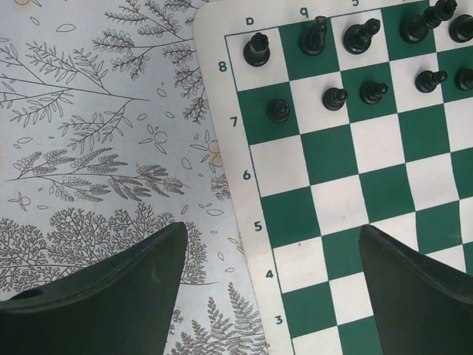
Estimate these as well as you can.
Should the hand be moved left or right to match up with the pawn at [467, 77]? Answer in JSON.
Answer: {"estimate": "right"}
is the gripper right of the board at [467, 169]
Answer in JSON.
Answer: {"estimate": false}
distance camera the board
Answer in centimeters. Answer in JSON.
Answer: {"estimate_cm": 25.4}
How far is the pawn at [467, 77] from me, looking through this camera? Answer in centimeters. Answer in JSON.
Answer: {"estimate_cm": 23.7}
